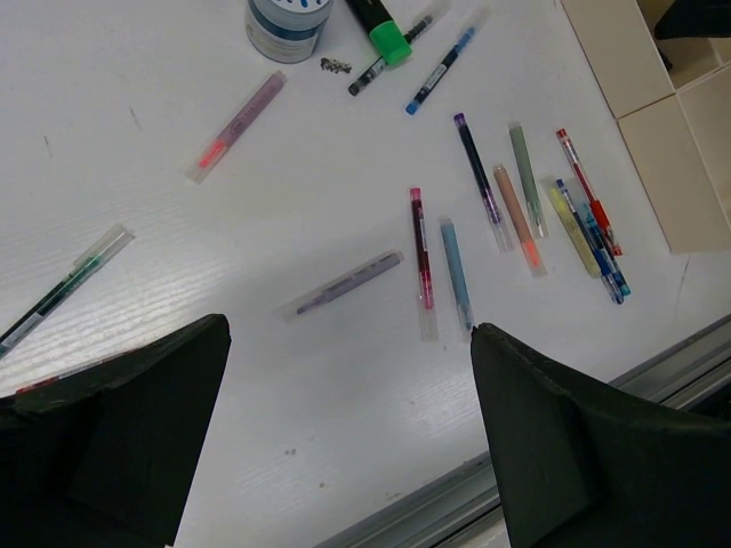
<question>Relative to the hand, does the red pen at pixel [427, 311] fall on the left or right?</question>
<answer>Right.</answer>
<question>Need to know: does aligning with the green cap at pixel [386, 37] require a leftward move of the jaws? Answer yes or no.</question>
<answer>No.</answer>
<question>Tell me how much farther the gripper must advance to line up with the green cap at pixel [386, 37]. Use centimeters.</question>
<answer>33.1 cm.</answer>
